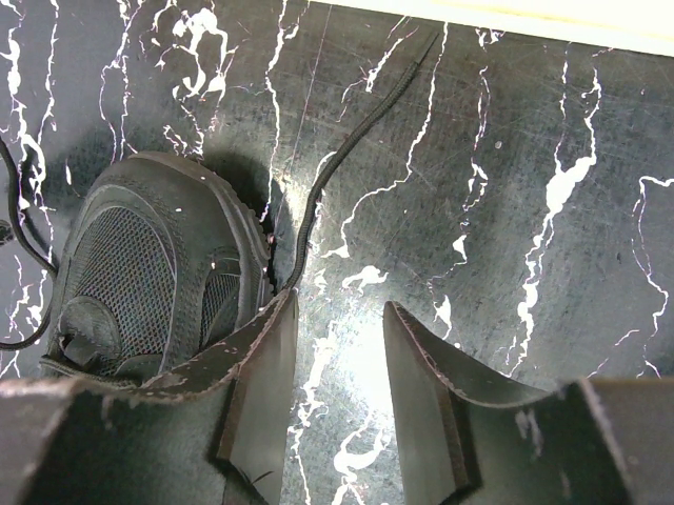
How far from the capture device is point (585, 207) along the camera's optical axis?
0.604ft

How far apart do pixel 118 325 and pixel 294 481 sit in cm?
14.8

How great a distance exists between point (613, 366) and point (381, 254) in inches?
4.82

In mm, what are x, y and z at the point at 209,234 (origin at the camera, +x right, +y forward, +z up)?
(-55, 172, 10)

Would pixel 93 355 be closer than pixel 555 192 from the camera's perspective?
Yes

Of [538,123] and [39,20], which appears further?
[39,20]

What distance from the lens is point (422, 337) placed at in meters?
0.105

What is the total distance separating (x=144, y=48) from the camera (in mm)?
214

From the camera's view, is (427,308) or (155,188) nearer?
(155,188)

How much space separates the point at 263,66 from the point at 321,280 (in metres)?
0.111

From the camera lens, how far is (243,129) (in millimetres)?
211

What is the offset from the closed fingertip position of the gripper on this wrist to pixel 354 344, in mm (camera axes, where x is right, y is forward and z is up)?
(9, 71, -27)

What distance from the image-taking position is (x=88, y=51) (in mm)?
221

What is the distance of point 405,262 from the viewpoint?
0.676 ft

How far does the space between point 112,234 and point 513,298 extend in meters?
0.181

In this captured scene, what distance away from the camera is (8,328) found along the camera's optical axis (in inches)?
10.66

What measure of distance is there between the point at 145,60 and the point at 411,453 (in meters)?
0.225

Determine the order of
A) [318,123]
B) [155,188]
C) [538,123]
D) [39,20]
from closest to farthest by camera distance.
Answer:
1. [155,188]
2. [538,123]
3. [318,123]
4. [39,20]

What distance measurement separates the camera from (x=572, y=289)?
192 millimetres

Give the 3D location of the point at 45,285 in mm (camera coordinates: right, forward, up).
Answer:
(-186, 257, -18)

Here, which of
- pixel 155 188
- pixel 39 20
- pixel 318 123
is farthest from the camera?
pixel 39 20

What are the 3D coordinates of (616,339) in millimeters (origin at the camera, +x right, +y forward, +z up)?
(129, 191, -39)

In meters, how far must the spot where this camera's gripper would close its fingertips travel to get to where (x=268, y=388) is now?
0.051

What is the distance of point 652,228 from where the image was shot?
180 mm

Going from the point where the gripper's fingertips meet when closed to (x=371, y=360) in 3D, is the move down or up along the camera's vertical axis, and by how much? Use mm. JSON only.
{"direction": "down", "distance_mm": 36}

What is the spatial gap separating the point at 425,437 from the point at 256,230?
14.0 centimetres

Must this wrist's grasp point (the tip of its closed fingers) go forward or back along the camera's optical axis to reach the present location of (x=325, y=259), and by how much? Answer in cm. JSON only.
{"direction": "forward", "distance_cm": 6.5}
